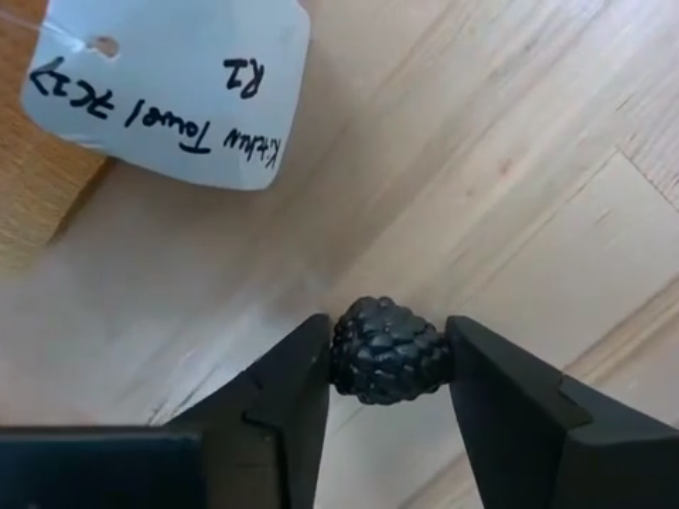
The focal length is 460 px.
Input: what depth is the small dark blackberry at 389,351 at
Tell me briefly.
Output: I'd say 3.7 inches.
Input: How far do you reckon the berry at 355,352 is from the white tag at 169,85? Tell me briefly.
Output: approx 2.3 inches
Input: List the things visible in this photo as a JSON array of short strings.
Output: ["blackberry", "black gripper fingers", "white tag with handwriting", "brown wooden object", "light wooden surface"]
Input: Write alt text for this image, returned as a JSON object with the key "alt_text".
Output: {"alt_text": "Black gripper fingers holding a dark blackberry above a light wooden surface, with a handwritten white tag nearby."}
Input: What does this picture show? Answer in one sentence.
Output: A black two-fingered gripper holds a dark blackberry over a light wooden surface, near a white handwritten tag and the edge of a brown wooden object.
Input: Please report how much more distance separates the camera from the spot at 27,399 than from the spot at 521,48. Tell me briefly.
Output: It's 1.5 inches farther away.
